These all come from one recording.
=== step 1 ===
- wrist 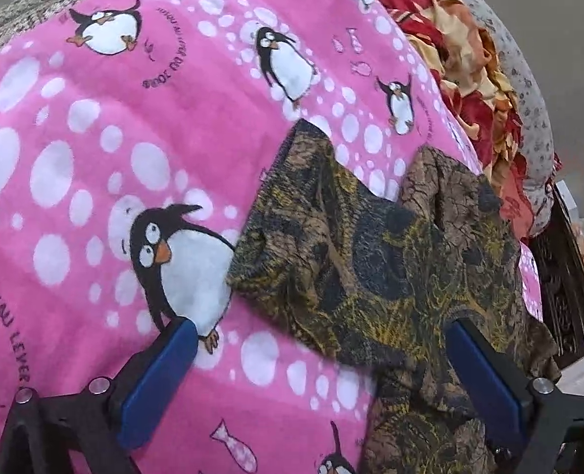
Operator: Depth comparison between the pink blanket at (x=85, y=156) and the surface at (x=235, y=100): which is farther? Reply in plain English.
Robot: The farther one is the surface at (x=235, y=100).
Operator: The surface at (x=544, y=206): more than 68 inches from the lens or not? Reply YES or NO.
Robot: NO
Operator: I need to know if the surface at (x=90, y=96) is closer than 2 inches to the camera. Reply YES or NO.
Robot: NO
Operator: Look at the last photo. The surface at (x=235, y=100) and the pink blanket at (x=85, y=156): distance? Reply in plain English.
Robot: 2.9 inches
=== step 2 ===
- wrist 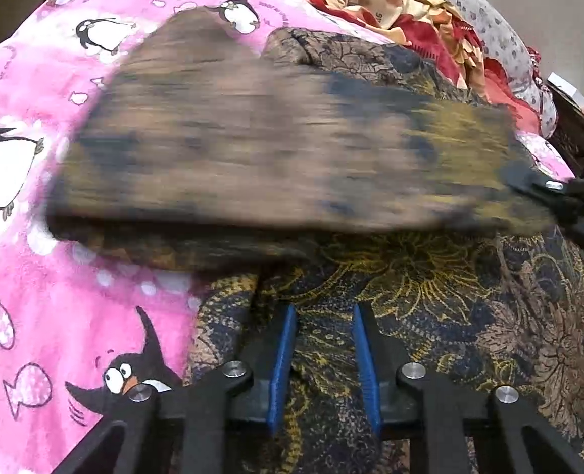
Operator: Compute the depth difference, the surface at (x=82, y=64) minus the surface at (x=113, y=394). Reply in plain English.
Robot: Around 2.9 inches deeper.
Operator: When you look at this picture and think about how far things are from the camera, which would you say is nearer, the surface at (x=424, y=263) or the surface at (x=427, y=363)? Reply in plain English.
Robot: The surface at (x=427, y=363), I think.
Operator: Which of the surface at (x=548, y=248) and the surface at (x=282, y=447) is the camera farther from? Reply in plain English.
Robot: The surface at (x=548, y=248).
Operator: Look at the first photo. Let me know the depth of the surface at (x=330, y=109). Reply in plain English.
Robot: The camera is 6.9 inches from the surface at (x=330, y=109).
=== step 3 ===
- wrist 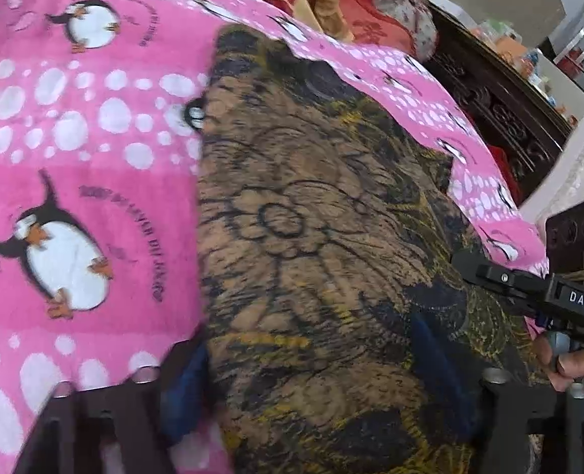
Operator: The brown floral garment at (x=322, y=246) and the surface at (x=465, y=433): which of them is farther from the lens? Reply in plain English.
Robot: The brown floral garment at (x=322, y=246) lies farther out.
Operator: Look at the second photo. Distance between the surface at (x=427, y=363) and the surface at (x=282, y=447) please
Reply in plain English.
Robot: The distance is about 3.0 inches.
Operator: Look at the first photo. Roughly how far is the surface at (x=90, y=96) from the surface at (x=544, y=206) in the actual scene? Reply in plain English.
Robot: Just about 57.8 inches.
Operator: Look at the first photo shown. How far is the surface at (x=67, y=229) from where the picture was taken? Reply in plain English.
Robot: 2.9 inches or so.
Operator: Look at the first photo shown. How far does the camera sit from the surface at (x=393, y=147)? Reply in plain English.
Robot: It's about 8.2 inches away.
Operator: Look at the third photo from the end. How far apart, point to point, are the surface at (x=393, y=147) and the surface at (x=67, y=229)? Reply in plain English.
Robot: About 8.0 inches, straight-line.
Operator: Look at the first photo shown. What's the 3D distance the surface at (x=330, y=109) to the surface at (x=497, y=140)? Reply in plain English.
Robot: It comes to 32.3 inches.
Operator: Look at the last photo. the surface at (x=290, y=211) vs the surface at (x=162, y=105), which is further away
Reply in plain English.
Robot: Farther: the surface at (x=162, y=105)
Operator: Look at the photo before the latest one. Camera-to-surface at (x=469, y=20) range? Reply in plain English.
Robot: Roughly 27.4 inches.
